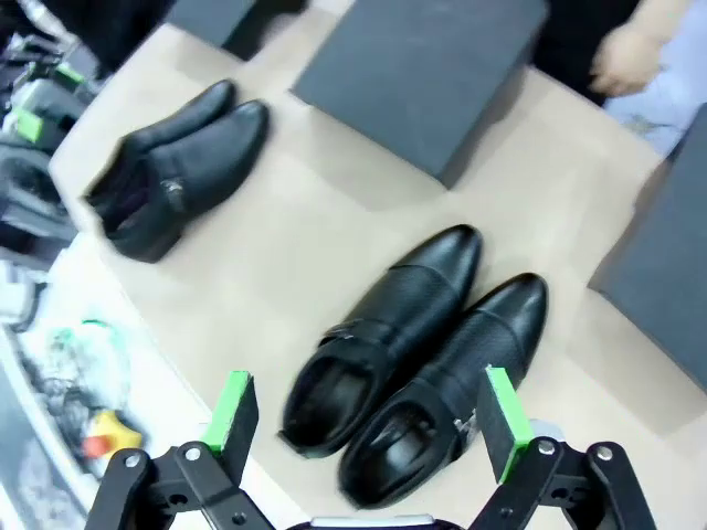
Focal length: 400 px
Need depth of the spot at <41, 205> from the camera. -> 162.6 cm
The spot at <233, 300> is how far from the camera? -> 46.1 cm
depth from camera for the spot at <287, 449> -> 40.2 cm
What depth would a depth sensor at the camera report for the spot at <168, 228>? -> 45.8 cm
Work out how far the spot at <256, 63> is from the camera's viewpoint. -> 54.9 cm
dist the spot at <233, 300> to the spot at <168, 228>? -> 12.5 cm
